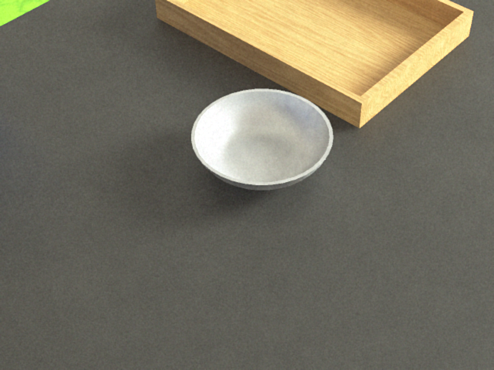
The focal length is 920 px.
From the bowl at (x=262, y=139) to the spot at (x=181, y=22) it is 18.1 centimeters.
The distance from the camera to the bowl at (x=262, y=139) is 80.4 centimeters.
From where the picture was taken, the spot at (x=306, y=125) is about 79.9 centimeters away.
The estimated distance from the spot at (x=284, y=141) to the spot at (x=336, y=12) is 20.1 centimeters.
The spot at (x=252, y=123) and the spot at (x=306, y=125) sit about 4.9 centimeters from each other.
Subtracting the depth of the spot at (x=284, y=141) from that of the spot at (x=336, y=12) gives 13.4 centimeters.
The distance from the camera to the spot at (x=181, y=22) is 91.4 centimeters.
